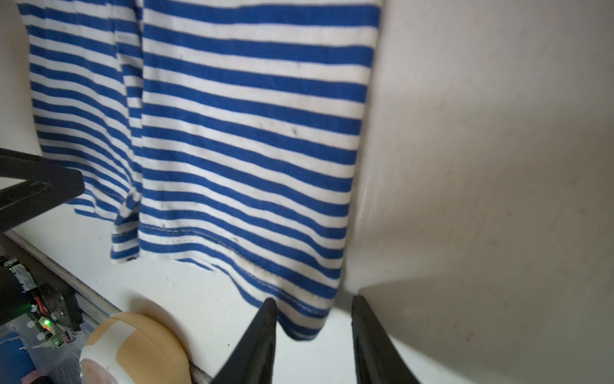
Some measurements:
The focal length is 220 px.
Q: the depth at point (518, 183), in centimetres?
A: 6.1
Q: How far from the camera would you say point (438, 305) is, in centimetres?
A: 8.1
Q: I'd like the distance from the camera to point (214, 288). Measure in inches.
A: 5.4
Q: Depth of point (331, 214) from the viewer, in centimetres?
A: 8.1
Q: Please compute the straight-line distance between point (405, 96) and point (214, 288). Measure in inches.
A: 5.7
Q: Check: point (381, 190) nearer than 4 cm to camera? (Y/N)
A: N
